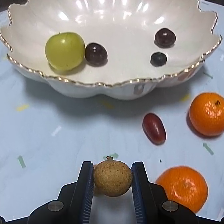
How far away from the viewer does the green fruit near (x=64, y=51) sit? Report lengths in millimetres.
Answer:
218 mm.
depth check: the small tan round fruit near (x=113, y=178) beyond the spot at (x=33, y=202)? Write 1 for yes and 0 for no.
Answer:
0
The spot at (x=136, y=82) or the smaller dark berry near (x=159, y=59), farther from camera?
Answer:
The smaller dark berry near (x=159, y=59).
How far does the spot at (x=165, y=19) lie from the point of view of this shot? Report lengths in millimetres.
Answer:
301 mm.
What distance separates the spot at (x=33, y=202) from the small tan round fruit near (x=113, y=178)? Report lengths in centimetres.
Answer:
10.5 cm.
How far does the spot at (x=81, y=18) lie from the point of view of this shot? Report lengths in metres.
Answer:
0.315 m.
